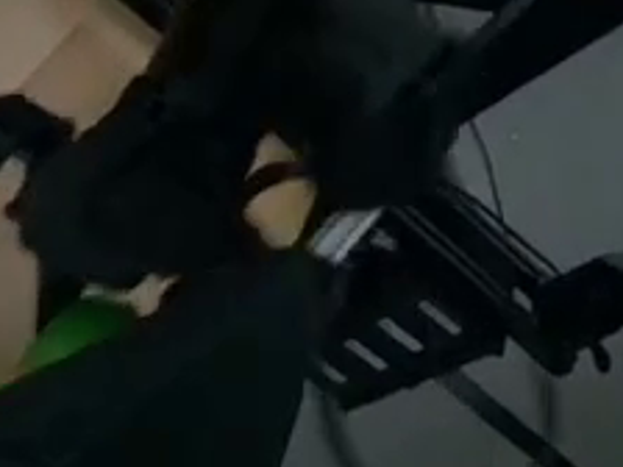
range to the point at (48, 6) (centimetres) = 60
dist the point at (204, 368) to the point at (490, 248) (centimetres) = 73
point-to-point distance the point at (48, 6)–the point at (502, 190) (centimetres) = 209
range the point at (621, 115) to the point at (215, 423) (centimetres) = 354
